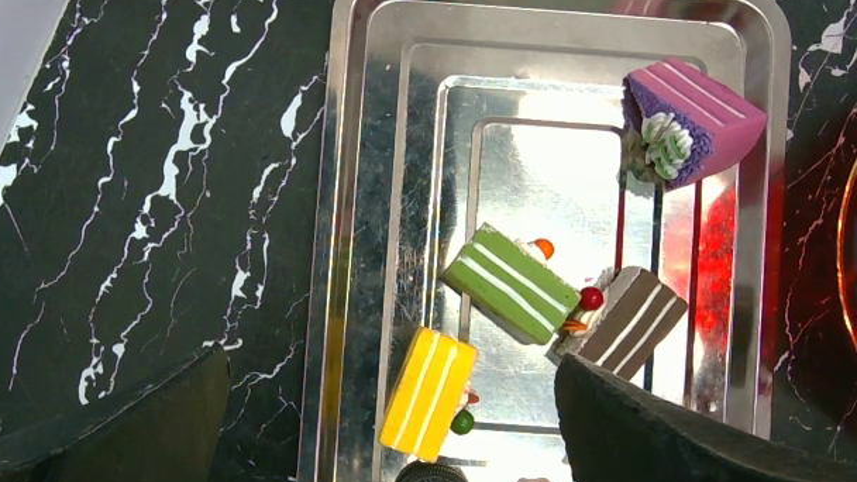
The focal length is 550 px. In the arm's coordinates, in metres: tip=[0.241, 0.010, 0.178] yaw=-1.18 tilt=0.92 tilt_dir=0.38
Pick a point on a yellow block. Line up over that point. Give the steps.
Yellow block: at (436, 372)
Where the gripper would land: (390, 338)
Error right in the image ≈ 0.024 m
Error up in the image ≈ -0.016 m
Image right, in the arm's axes = (cos(yaw), sin(yaw)) = (cos(-1.18), sin(-1.18)) = (0.381, -0.925)
Image up, in the arm's axes = (-sin(yaw), cos(yaw)) = (0.925, 0.381)
Move = error right * image right + error up * image up = 0.024 * (0.381, -0.925) + (-0.016) * (0.925, 0.381) = (-0.006, -0.028) m
New position = tip + move = (0.241, 0.010) + (-0.006, -0.028) = (0.235, -0.018) m
Length of the move = sqrt((-0.006)^2 + (-0.028)^2) = 0.029 m
Lined up before the move (within 0.02 m)? 0.029 >= 0.02, so no
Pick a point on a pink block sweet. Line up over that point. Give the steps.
Pink block sweet: at (698, 126)
Where the gripper would land: (390, 338)
Error right in the image ≈ 0.153 m
Error up in the image ≈ 0.108 m
Image right, in the arm's axes = (cos(yaw), sin(yaw)) = (cos(-1.18), sin(-1.18)) = (0.381, -0.925)
Image up, in the arm's axes = (-sin(yaw), cos(yaw)) = (0.925, 0.381)
Move = error right * image right + error up * image up = 0.153 * (0.381, -0.925) + 0.108 * (0.925, 0.381) = (0.158, -0.100) m
New position = tip + move = (0.241, 0.010) + (0.158, -0.100) = (0.399, -0.090) m
Length of the move = sqrt(0.158^2 + (-0.100)^2) = 0.187 m
Lined up before the move (within 0.02 m)? 0.187 >= 0.02, so no
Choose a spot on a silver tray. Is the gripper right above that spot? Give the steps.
Silver tray: at (477, 75)
Where the gripper would land: (390, 338)
Error right in the image ≈ 0.049 m
Error up in the image ≈ 0.152 m
Image right, in the arm's axes = (cos(yaw), sin(yaw)) = (cos(-1.18), sin(-1.18)) = (0.381, -0.925)
Image up, in the arm's axes = (-sin(yaw), cos(yaw)) = (0.925, 0.381)
Move = error right * image right + error up * image up = 0.049 * (0.381, -0.925) + 0.152 * (0.925, 0.381) = (0.159, 0.013) m
New position = tip + move = (0.241, 0.010) + (0.159, 0.013) = (0.400, 0.023) m
Length of the move = sqrt(0.159^2 + 0.013^2) = 0.160 m
Lined up (within 0.02 m)? 0.160 >= 0.02, so no
